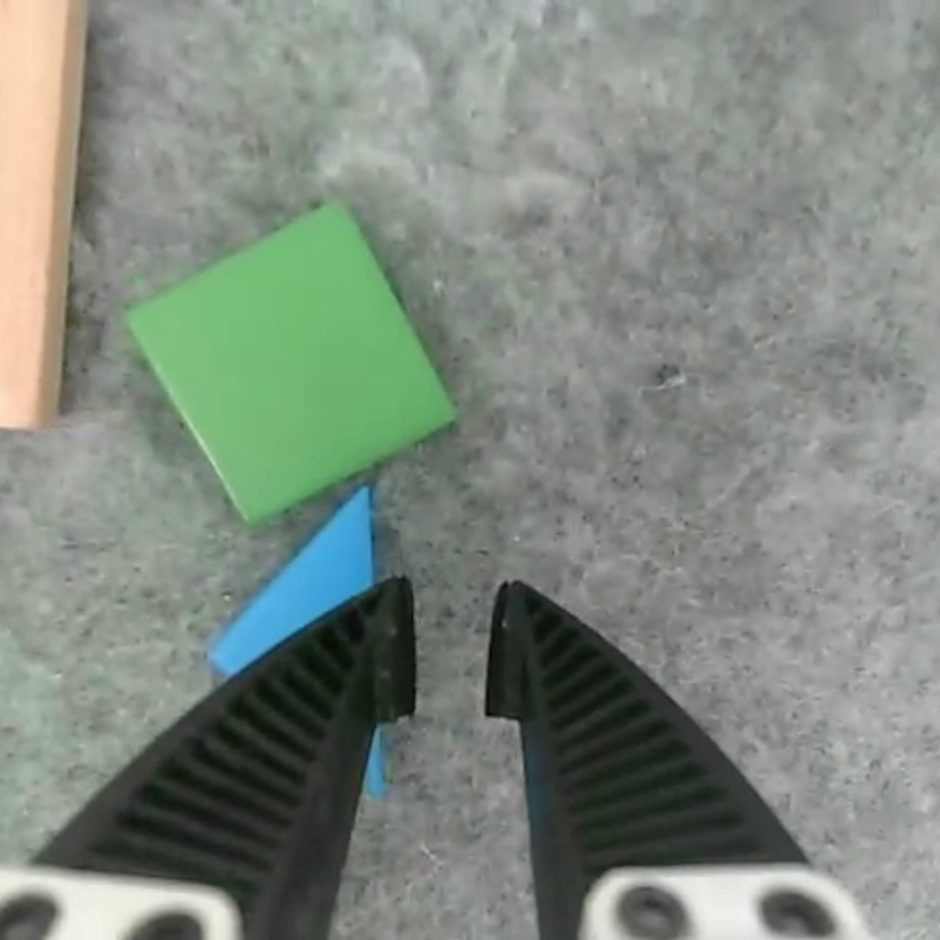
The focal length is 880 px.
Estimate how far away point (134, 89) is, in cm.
13.0
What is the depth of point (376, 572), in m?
0.14
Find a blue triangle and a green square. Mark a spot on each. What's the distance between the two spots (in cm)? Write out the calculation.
Blue triangle: at (331, 568), depth ≈ 13.1 cm
Green square: at (288, 357), depth ≈ 12.7 cm
Gap across the image ≈ 3.1 cm
Depth gap = 13.1 − 12.7 = 0.4 cm
Total distance = √(gap across the image² + depth gap²) = √(3.1² + 0.4²) = 3.1 cm
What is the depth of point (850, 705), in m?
0.15
